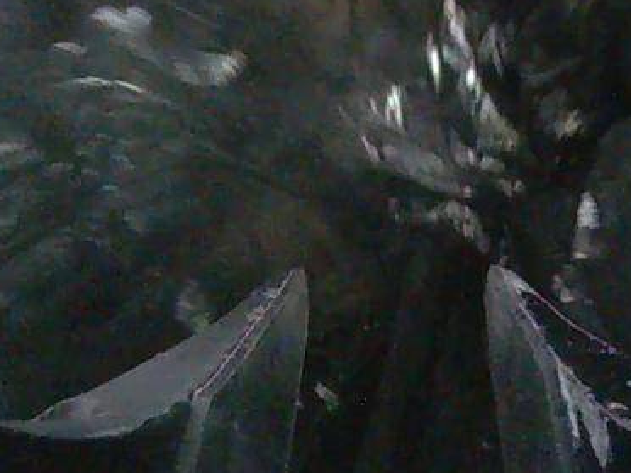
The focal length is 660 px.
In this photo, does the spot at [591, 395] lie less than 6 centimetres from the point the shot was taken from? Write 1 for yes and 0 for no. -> 0
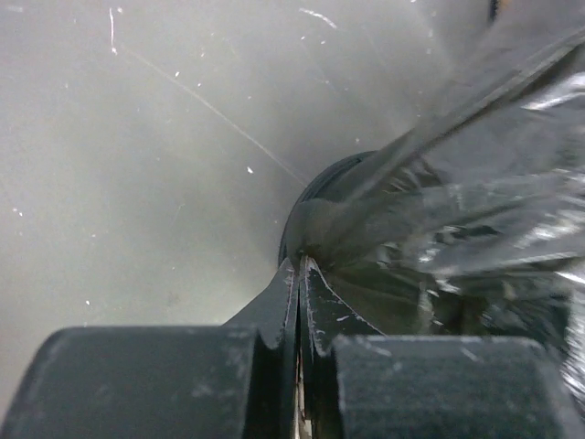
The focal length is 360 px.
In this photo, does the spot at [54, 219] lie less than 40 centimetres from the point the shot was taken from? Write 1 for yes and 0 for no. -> 1
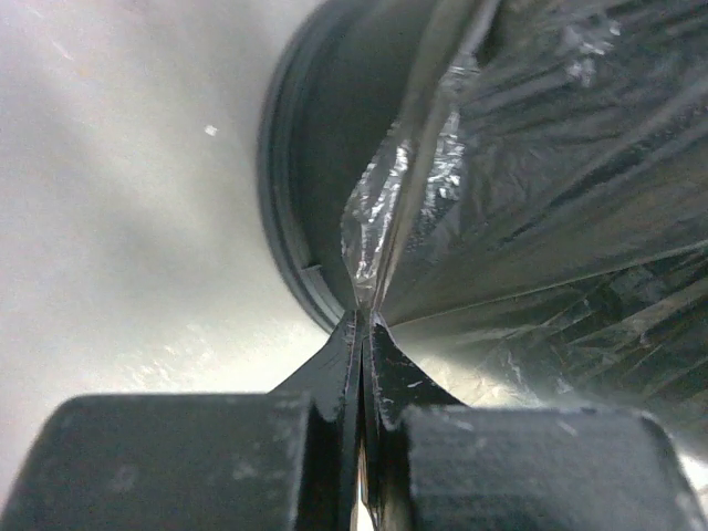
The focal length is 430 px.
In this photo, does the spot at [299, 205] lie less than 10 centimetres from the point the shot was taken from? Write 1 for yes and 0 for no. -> 0
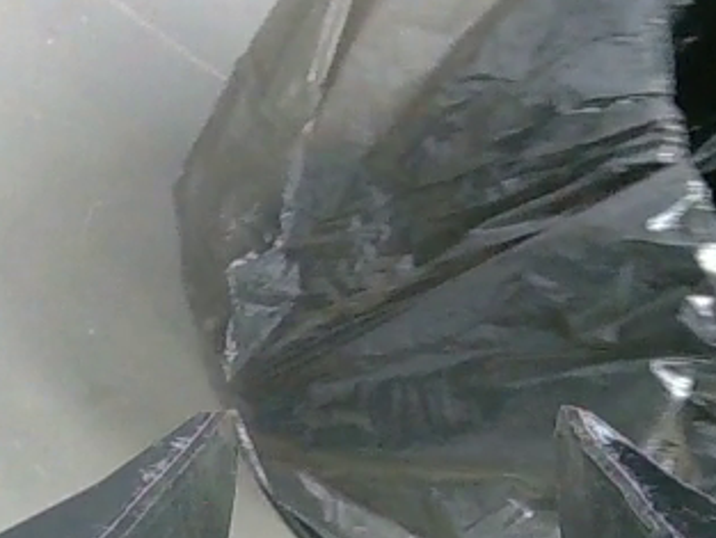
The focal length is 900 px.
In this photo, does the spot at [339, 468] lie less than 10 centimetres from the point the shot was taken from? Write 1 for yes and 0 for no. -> 0
